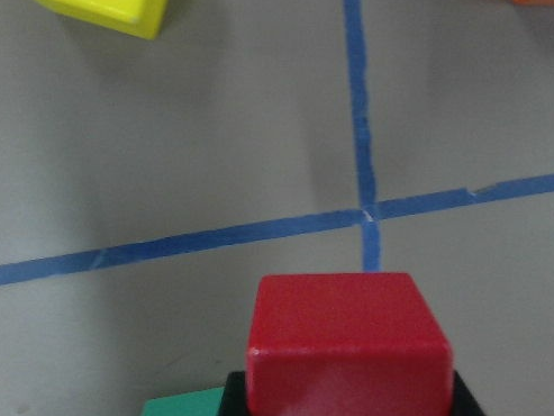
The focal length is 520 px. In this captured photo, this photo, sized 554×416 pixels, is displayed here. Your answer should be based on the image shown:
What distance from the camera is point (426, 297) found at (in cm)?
28.2

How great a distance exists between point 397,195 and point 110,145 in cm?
14.6

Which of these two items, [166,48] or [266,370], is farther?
[166,48]

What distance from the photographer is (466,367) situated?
0.957 ft

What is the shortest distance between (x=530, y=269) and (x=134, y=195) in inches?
8.56

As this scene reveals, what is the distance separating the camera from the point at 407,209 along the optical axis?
27.3 cm

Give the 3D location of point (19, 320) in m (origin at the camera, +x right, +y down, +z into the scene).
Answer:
(-0.129, 0.057, 0.266)

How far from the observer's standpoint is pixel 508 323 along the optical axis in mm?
289

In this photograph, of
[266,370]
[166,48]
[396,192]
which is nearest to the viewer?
[266,370]

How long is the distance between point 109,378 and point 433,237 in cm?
18.6

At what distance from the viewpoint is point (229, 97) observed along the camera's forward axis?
0.26 meters

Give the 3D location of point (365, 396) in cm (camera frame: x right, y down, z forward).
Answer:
(2.2, 4.6, 12.6)

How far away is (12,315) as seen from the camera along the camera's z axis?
26.6 cm

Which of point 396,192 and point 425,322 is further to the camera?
point 396,192

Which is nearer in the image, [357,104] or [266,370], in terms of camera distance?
[266,370]

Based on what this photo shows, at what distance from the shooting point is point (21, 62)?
24.7cm

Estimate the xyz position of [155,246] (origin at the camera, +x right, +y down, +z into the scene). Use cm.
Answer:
(-6.1, 2.0, 26.6)

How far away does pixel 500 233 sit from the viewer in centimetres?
28.0

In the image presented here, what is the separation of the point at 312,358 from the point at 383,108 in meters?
0.17

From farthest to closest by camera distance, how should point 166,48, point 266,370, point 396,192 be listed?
point 396,192 → point 166,48 → point 266,370

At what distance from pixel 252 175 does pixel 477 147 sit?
0.12 meters

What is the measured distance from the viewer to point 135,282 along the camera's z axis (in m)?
0.27

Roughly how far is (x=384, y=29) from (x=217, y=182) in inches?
4.44
